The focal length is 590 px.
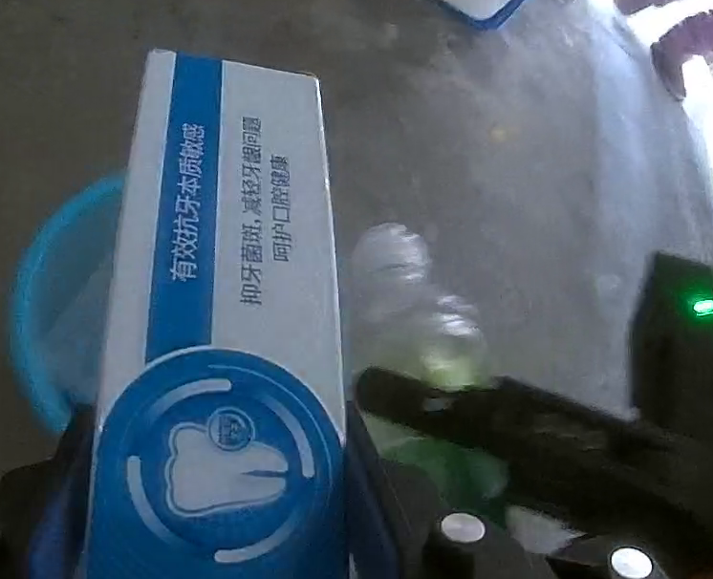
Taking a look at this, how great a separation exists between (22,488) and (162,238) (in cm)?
5.6

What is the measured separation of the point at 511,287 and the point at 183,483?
2.844 ft

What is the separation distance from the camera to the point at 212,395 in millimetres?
101

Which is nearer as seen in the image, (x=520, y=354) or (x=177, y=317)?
(x=177, y=317)

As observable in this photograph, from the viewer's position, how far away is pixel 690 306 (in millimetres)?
203

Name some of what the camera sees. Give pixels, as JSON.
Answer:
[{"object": "blue mesh trash basket", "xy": [53, 317]}, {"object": "bottle", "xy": [416, 317]}]

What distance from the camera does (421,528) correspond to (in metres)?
0.088

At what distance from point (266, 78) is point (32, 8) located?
776 mm

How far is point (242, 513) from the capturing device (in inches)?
3.71

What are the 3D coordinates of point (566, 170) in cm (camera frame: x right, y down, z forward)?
(43.2, -23.0, 111.9)

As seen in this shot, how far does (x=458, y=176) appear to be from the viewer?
944 millimetres

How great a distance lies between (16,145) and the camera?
60.5cm

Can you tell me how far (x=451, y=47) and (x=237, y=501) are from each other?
1.135 metres

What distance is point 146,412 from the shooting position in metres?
0.096

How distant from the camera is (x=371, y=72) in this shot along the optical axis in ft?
3.084

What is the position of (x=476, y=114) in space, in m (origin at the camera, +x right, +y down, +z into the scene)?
(0.230, -0.314, 1.035)

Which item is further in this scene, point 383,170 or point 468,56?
point 468,56

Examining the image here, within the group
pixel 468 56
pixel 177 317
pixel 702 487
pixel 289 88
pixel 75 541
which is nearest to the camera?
pixel 75 541
